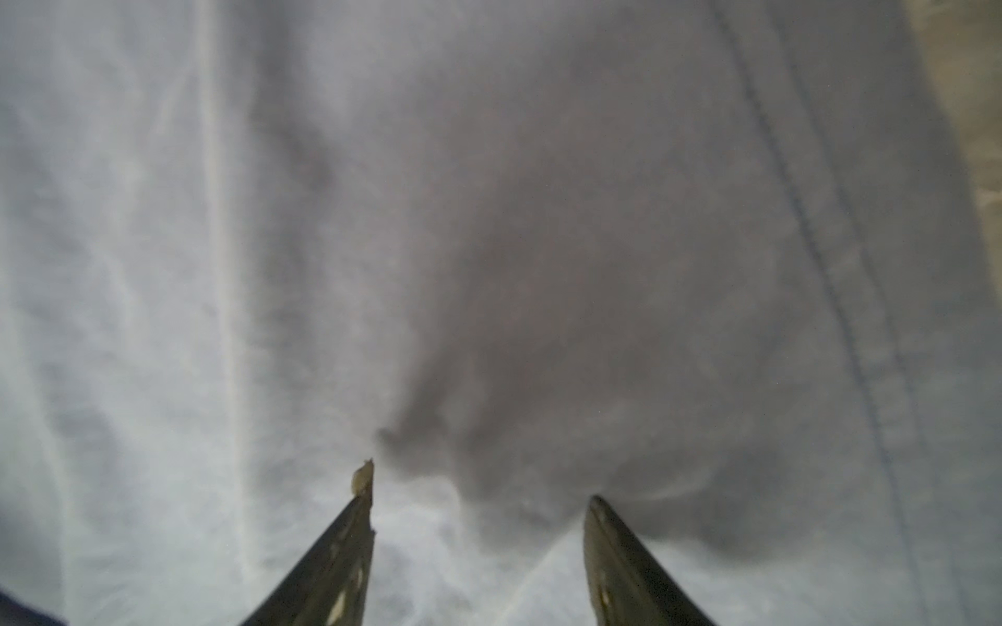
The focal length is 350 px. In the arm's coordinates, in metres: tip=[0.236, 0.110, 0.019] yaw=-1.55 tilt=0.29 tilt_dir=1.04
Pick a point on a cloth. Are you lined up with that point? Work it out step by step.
Cloth: pixel (544, 251)
Going straight down, the gripper lands at: (486, 484)
Gap right in the picture ≈ 0.013 m
Gap up in the picture ≈ 0.065 m
Picture right, in the arm's axes = (cos(yaw), sin(yaw)) = (cos(-1.55), sin(-1.55)) = (0.021, -1.000)
Picture up, in the arm's axes = (-sin(yaw), cos(yaw)) = (1.000, 0.021)
Move = gap right · picture right + gap up · picture up = 0.013 · (0.021, -1.000) + 0.065 · (1.000, 0.021) = (0.065, -0.012) m
Target = tip + move = (0.236, 0.110) + (0.065, -0.012) = (0.301, 0.098) m
Distance to move = √(0.065² + (-0.012)²) = 0.066 m
Lined up (within 0.02 m)? 0.066 ≥ 0.02, so no
